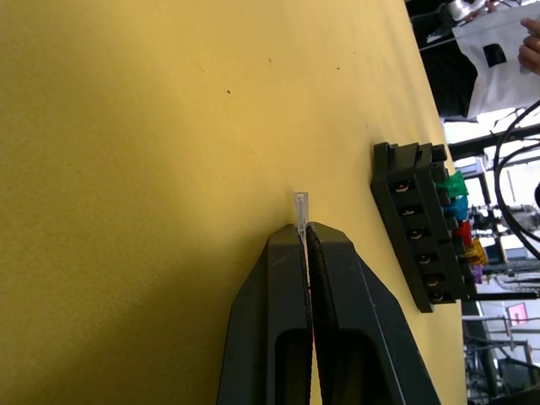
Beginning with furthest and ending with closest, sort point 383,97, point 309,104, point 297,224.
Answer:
1. point 383,97
2. point 309,104
3. point 297,224

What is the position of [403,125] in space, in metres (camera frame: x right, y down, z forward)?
(0.110, -0.061, 0.272)

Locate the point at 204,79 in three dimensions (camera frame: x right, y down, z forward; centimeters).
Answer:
(-1.6, -3.0, 8.3)

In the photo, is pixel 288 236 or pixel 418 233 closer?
pixel 288 236

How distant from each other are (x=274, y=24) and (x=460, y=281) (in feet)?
0.524

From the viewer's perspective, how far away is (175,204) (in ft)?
0.226

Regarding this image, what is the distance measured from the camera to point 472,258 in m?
0.182

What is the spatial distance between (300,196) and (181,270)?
4.7 centimetres

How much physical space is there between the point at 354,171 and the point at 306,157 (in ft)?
0.154

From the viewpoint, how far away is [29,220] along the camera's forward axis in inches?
1.90

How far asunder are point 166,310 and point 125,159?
1.16 inches

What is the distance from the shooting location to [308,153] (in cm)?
11.9

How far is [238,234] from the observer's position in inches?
3.23

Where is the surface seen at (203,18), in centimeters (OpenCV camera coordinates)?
(-1.8, -4.8, 8.8)

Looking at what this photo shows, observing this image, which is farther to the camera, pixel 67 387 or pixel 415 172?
pixel 415 172

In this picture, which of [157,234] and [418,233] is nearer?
[157,234]

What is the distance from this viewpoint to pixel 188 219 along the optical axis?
7.1 cm

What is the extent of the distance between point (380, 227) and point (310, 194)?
7.4 cm

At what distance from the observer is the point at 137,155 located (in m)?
0.064

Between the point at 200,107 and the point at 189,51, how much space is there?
0.57 inches

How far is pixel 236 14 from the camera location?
10.1 centimetres

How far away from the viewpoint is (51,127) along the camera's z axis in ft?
0.174

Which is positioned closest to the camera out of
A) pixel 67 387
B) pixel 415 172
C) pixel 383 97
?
pixel 67 387
